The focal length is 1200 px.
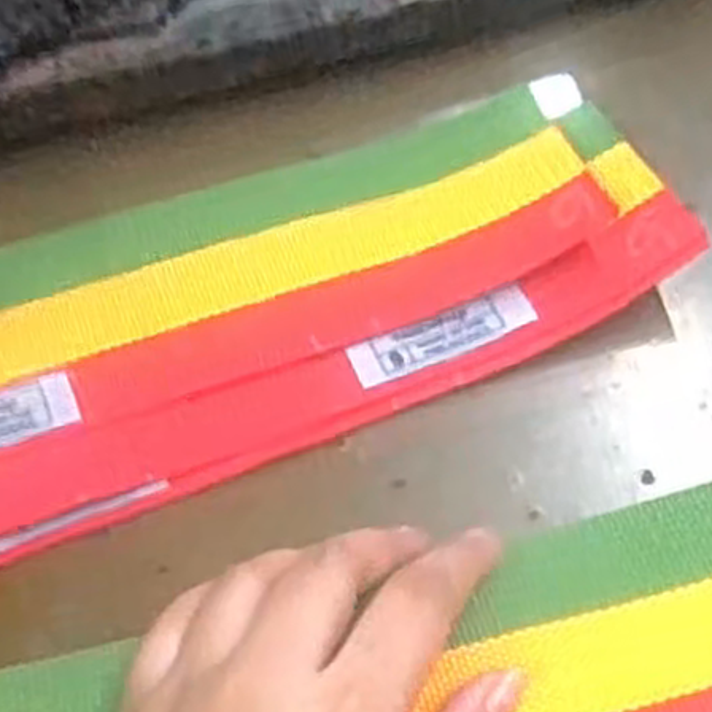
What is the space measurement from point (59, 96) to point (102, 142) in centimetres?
2.0

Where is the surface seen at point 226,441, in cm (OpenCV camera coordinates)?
(-4.0, 2.7, 37.0)

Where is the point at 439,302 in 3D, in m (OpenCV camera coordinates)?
(0.026, -0.016, 0.388)

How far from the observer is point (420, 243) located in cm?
39.3

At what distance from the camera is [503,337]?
0.383 m

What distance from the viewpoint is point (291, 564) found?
0.291 m

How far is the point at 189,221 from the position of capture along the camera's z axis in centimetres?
44.3

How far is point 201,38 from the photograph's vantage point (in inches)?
17.00

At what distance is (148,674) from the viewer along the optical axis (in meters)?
0.276

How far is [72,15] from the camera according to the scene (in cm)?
42.5

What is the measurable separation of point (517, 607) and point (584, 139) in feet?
0.578

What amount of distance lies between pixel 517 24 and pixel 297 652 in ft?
0.879

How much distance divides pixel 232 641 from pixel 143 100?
22.6 cm

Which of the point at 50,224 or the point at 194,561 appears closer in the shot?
the point at 194,561

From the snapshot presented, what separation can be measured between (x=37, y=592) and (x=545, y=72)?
25.6 centimetres

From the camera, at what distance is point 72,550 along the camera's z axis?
354 millimetres

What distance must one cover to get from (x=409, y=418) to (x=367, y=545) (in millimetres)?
85

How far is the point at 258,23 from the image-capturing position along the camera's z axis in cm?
43.3

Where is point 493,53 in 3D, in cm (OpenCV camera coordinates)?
(4.8, -10.6, 44.9)

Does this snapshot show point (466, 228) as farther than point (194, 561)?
Yes
